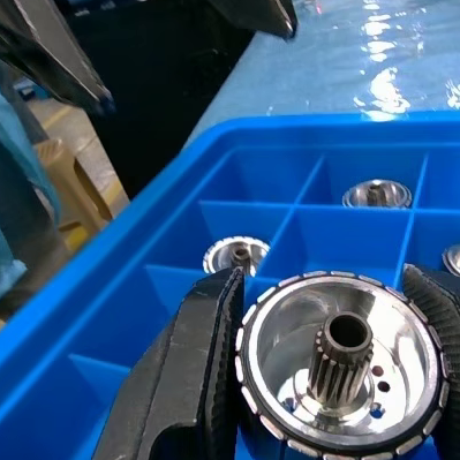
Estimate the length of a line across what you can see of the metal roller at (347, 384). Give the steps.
Actual size ≈ 3.4 cm
Edges: (243, 397), (445, 373)
Size in the image = √((445 - 243)² + (397 - 373)²) = 203 px
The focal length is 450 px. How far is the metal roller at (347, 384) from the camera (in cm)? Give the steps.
Distance from the camera = focal length · actual size / size in the image = 450 · 3.4 / 203 = 7.5 cm
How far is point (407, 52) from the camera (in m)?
0.476
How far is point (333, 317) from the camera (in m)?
0.075
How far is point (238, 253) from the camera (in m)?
0.208
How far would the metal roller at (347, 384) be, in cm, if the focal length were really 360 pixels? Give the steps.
Distance from the camera = focal length · actual size / size in the image = 360 · 3.4 / 203 = 6.0 cm
